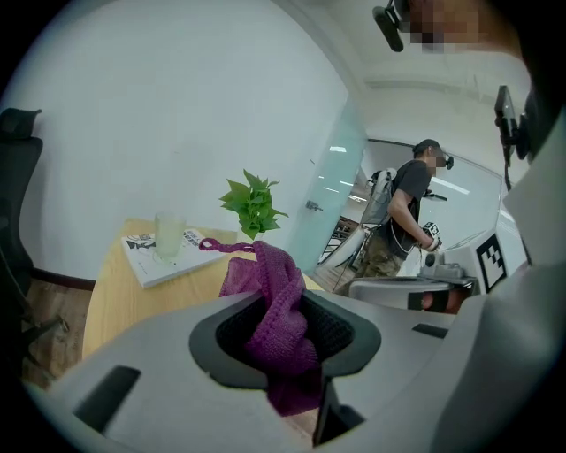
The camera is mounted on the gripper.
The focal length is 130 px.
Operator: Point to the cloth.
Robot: (276, 319)
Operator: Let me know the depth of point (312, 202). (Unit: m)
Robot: 1.283 meters
